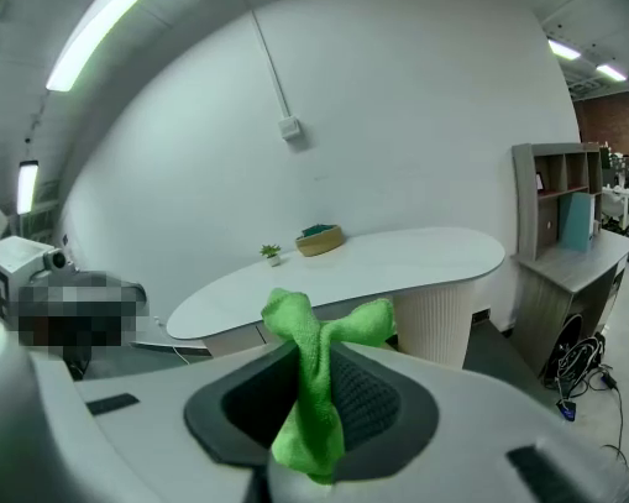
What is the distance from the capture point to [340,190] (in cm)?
85.4

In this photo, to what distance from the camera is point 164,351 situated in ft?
5.234

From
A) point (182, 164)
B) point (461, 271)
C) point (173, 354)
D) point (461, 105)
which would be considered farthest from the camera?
point (173, 354)

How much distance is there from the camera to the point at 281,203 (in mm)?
918

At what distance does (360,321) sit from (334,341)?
2.8 cm

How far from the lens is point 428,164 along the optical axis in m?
0.746

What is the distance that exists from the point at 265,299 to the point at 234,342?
0.155m

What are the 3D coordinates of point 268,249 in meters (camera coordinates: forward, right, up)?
(0.836, -0.209, 0.011)

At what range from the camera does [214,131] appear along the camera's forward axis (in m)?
0.844

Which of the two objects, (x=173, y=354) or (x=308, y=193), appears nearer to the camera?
(x=308, y=193)

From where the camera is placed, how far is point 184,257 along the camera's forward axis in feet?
3.740

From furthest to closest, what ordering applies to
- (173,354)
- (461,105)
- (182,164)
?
(173,354) → (182,164) → (461,105)

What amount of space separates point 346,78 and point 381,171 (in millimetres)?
475

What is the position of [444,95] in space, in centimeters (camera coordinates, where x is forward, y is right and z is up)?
(61.8, 61.6, 73.6)

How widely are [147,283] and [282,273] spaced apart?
150.5 cm

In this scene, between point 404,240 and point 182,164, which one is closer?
point 404,240

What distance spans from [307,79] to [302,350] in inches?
41.72

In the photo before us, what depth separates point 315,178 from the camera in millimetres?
853

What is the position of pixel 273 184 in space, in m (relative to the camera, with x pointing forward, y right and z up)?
(0.894, -0.205, 0.336)

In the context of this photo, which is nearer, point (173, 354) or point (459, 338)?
point (459, 338)

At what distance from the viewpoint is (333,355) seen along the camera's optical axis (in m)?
0.096

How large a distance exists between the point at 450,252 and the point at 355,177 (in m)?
0.538

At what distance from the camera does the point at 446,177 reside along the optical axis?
29.41 inches
